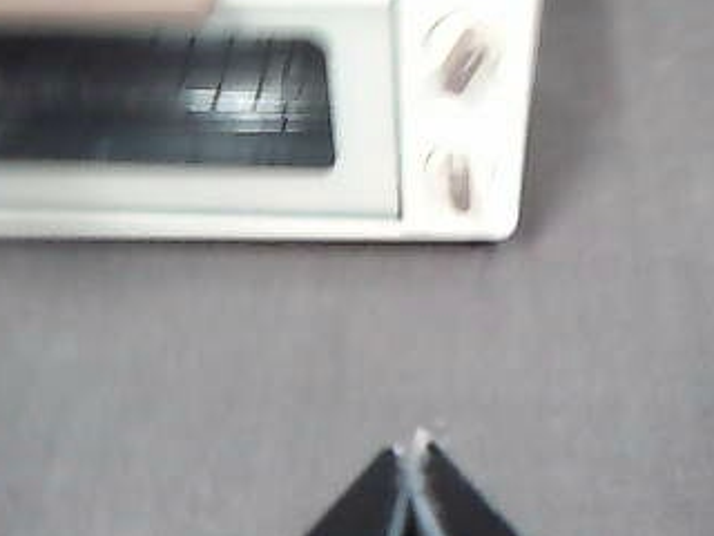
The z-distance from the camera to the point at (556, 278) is 57.7 cm.
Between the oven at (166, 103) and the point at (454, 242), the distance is 18.7 cm.
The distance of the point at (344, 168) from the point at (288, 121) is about 4.0 cm.
